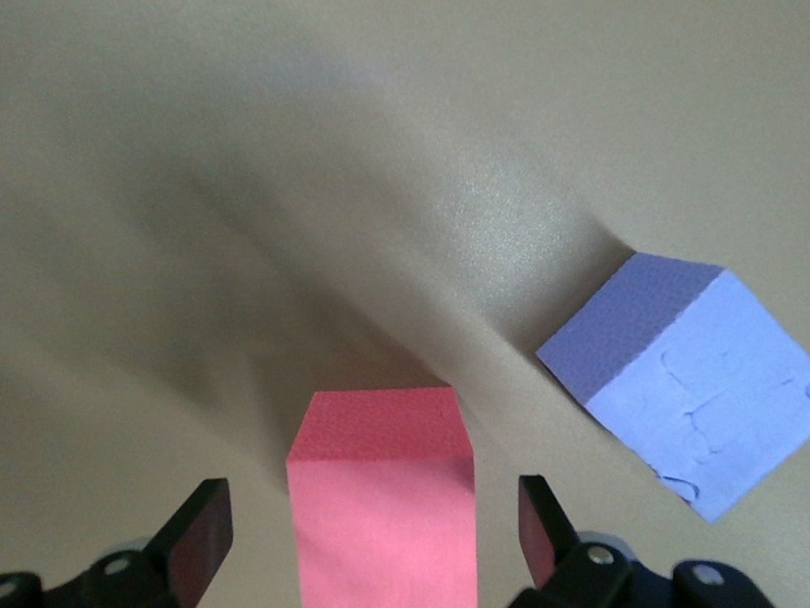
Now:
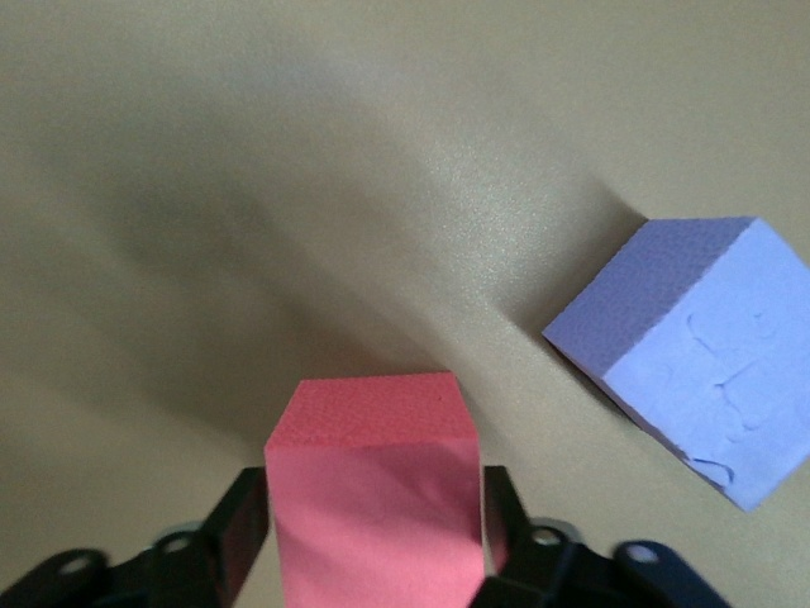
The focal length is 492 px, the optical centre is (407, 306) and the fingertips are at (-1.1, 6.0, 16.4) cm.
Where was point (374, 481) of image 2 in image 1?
[382, 492]
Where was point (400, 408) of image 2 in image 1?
[405, 423]
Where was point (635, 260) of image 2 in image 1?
[622, 292]
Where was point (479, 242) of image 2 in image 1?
[479, 270]
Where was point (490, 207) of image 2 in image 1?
[490, 238]
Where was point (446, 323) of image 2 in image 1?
[446, 340]
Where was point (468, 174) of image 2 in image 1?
[471, 207]
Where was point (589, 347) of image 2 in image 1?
[575, 374]
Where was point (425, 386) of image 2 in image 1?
[428, 401]
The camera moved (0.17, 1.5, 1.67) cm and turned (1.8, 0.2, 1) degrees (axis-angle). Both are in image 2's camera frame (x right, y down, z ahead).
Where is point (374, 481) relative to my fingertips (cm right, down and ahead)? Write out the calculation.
Match in image 1: (382, 492)
Lens distortion: small
Without the rotation = (382, 492) rotated by (-1.8, -0.2, -1) degrees = (383, 510)
Shift in y = 510 − 481 = 29 px
Pixels from centre = 510 − 306 = 204 px
Depth = (focal length × move down − pixels from centre × move ahead) ÷ shift = (492 × 1.5 − 204 × 1.67) ÷ 29 = (738 − 340.68) ÷ 29 = 397.32 ÷ 29 = 13.7 cm
Right of the camera = (x − centre x) × depth ÷ focal length = (374 − 407) × 13.7 ÷ 492 = -0.9 cm
Down from the camera = (y − centre y) × depth ÷ focal length = (481 − 306) × 13.7 ÷ 492 = 4.9 cm
From the fingertips = (right, down, depth) − fingertips = (-0.9, 4.9, 13.7) − (-1.1, 6.0, 16.4) = (0.2, -1.1, -2.7) cm
Between the fingers? maybe
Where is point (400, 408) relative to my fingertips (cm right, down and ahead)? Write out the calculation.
Match in image 1: (405, 423)
Lens distortion: small
Without the rotation = (405, 423) rotated by (-1.8, -0.2, -1) degrees = (405, 439)
Shift in y = 439 − 408 = 31 px
Pixels from centre = 439 − 306 = 133 px
Depth = (focal length × move down − pixels from centre × move ahead) ÷ shift = (492 × 1.5 − 133 × 1.67) ÷ 31 = (738 − 222.11) ÷ 31 = 515.89 ÷ 31 = 16.6 cm
Right of the camera = (x − centre x) × depth ÷ focal length = (400 − 407) × 16.6 ÷ 492 = -0.2 cm
Down from the camera = (y − centre y) × depth ÷ focal length = (408 − 306) × 16.6 ÷ 492 = 3.4 cm
From the fingertips = (right, down, depth) − fingertips = (-0.2, 3.4, 16.6) − (-1.1, 6.0, 16.4) = (0.9, -2.6, 0.2) cm
Between the fingers? no
